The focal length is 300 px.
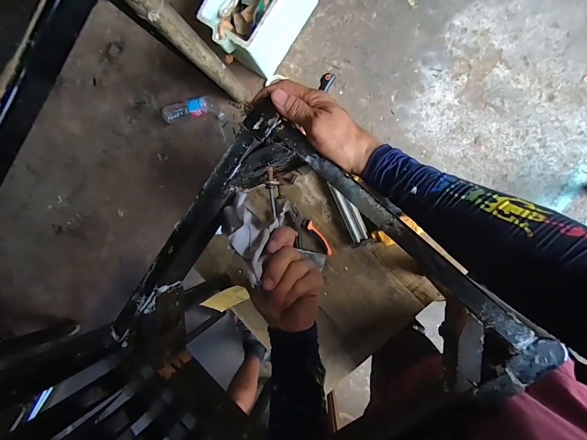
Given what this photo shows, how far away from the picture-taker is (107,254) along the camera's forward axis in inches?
55.99

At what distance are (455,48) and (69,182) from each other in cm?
187.8

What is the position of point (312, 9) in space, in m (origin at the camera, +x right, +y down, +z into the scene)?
(0.075, -0.841, 1.200)

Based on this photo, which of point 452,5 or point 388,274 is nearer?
point 388,274

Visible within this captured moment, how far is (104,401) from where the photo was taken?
0.382 m

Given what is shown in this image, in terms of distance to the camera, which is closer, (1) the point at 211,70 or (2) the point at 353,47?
(1) the point at 211,70

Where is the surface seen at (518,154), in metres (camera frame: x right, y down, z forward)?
(0.898, -0.261, 1.200)

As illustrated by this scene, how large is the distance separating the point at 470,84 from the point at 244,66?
92.3 centimetres

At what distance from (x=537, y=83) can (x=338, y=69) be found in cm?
77.8

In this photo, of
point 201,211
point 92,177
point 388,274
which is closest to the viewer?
point 201,211

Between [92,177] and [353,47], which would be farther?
[92,177]

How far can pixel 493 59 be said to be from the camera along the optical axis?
119.2 cm

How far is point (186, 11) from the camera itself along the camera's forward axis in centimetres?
145.9

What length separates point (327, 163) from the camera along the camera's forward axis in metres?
0.338

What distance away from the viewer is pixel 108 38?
144.5cm

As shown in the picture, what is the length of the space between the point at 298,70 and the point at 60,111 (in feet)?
3.935

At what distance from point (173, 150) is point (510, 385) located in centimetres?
146.7

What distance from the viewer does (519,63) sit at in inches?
46.60

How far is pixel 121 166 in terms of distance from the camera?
1.553 metres

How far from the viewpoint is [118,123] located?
1.463 meters

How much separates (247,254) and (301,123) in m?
0.159

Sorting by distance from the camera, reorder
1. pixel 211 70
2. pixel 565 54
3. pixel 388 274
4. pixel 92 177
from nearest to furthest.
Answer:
pixel 388 274, pixel 211 70, pixel 565 54, pixel 92 177

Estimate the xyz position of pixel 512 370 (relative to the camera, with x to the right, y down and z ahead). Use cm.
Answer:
(21.9, 15.1, 30.0)
